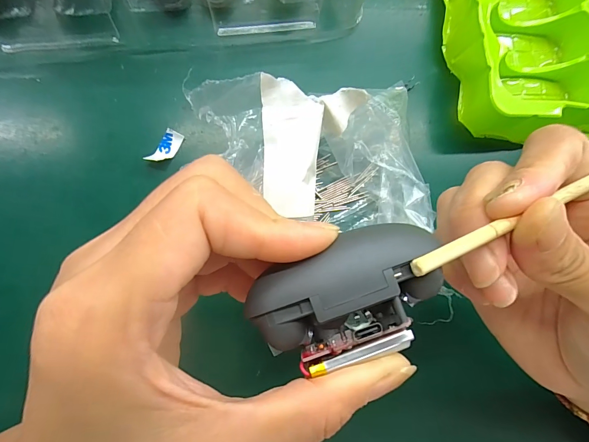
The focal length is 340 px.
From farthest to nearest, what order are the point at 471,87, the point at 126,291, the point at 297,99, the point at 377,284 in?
the point at 471,87 → the point at 297,99 → the point at 377,284 → the point at 126,291

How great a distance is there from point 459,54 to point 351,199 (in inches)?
4.31

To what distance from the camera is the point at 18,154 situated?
18.9cm

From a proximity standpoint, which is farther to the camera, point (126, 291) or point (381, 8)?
point (381, 8)

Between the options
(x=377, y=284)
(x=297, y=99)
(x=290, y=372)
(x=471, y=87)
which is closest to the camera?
(x=377, y=284)

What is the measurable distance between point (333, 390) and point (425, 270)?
1.72 inches

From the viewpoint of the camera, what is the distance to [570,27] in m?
0.214

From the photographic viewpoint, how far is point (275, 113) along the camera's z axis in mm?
164

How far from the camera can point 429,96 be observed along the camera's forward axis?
0.236 m

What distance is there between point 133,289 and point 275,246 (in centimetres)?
3.7

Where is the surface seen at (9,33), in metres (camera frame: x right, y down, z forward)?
(-0.166, -0.109, 0.196)

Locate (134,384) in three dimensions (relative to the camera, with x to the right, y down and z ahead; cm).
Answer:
(-3.9, 4.0, 8.2)

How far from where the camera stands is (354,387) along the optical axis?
0.099 meters

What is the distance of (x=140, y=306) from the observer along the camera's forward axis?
0.080 meters

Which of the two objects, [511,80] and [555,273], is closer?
[555,273]

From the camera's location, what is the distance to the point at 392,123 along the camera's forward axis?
214 mm

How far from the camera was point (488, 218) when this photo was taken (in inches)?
4.38

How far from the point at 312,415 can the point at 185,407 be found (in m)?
0.035

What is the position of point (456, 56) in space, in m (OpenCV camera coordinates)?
(0.099, -0.101, 0.207)

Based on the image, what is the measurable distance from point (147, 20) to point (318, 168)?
0.455ft

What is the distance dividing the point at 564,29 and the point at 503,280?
0.202 metres

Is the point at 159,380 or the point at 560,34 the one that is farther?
the point at 560,34

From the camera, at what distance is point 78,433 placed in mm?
83
